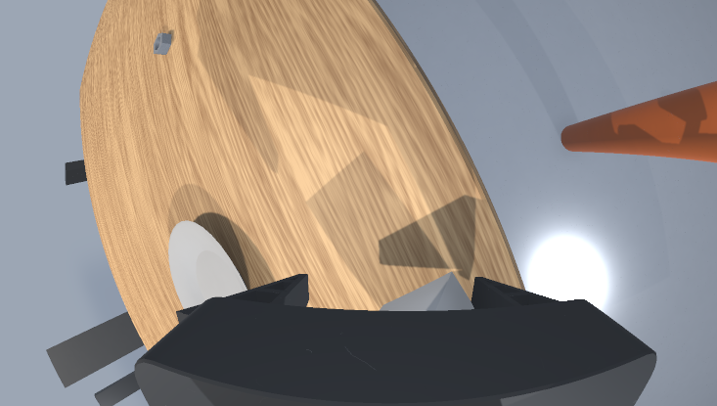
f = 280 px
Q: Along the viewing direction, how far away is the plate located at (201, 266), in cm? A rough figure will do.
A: About 27 cm from the camera.
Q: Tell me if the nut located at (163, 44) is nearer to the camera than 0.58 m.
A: Yep
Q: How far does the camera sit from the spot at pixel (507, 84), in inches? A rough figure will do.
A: Roughly 32 in from the viewpoint.
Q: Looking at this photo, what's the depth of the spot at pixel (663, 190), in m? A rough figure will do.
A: 0.58 m or so.
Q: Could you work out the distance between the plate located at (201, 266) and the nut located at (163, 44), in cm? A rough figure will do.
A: About 26 cm apart.
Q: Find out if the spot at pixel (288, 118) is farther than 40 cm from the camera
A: Nope
